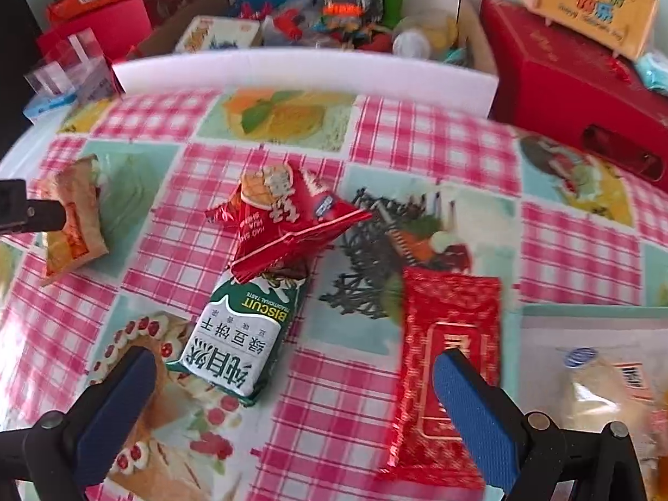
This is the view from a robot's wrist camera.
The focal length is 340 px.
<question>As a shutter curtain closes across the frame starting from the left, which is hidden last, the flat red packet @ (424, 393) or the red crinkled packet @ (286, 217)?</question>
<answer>the flat red packet</answer>
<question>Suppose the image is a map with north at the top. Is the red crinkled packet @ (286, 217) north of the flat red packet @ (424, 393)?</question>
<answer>yes</answer>
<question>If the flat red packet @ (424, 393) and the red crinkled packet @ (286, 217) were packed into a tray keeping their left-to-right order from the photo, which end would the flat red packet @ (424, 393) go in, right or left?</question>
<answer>right</answer>
